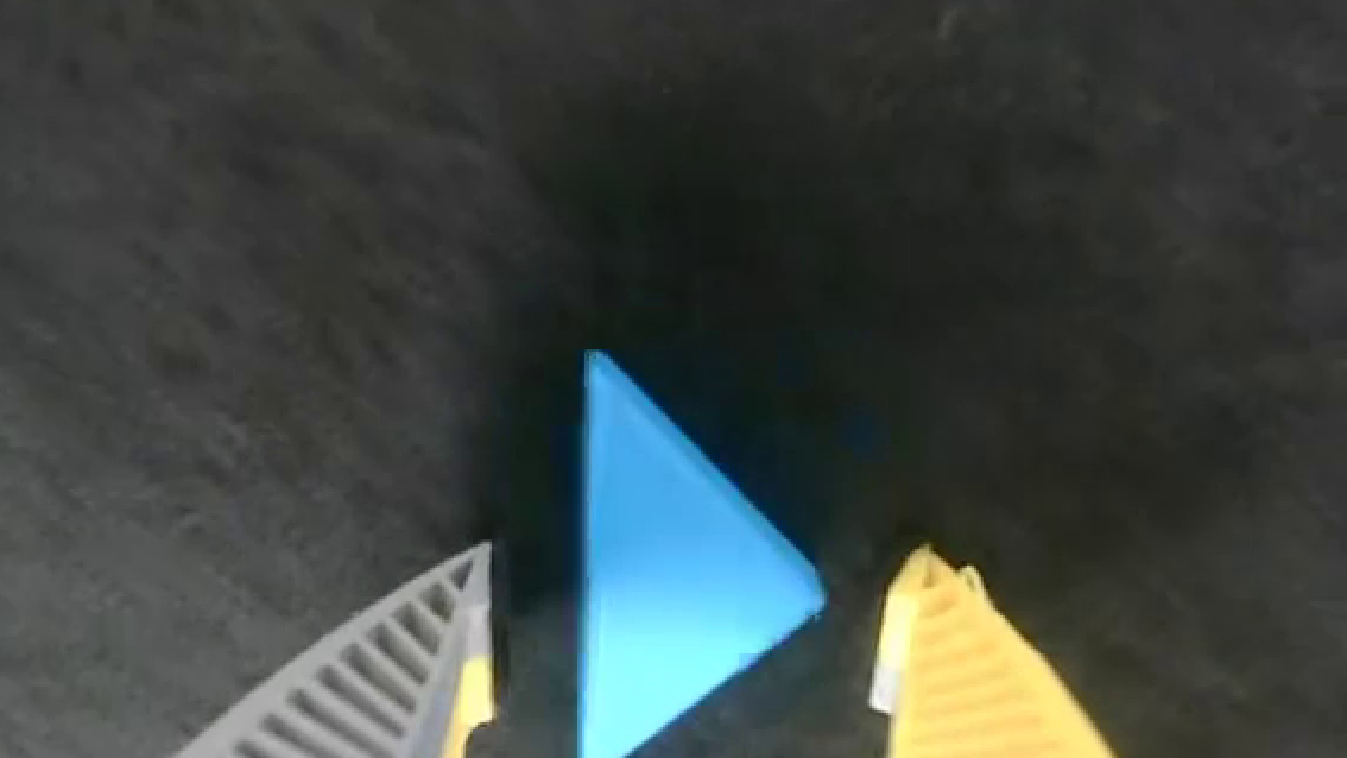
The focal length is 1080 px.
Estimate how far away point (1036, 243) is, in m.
0.100
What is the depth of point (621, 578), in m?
0.112
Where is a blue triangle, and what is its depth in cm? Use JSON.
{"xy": [694, 590], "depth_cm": 11.2}
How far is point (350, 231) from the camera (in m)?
0.104
